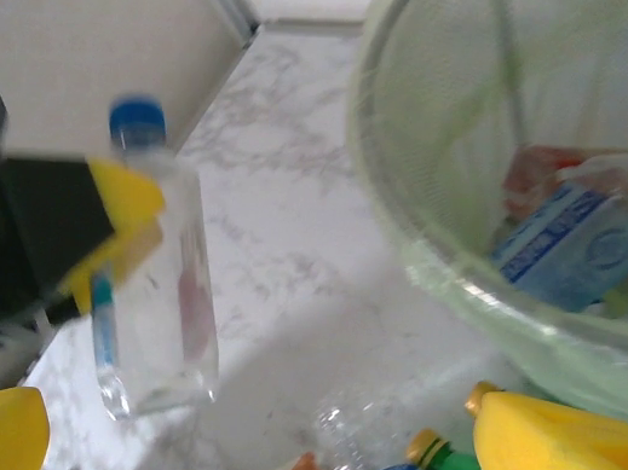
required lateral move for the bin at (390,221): right
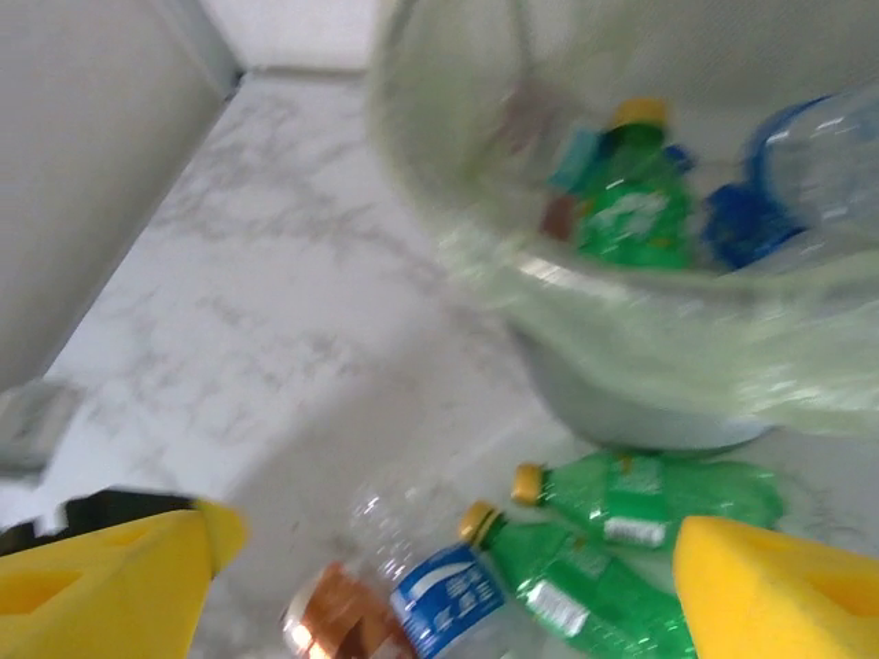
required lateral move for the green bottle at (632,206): right
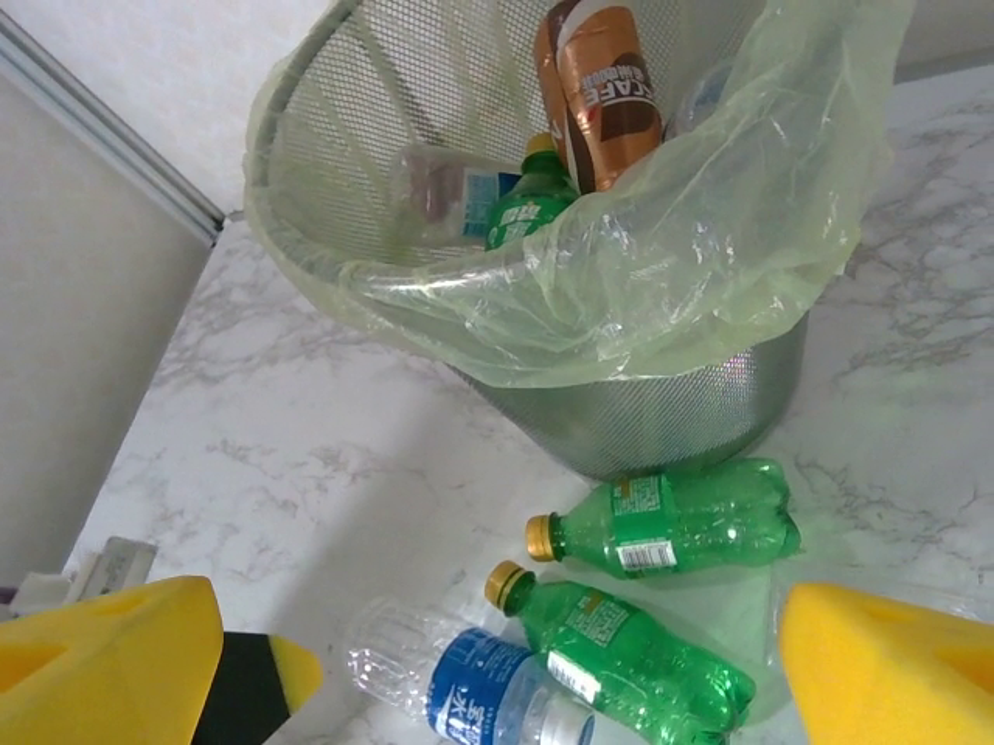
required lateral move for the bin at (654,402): right
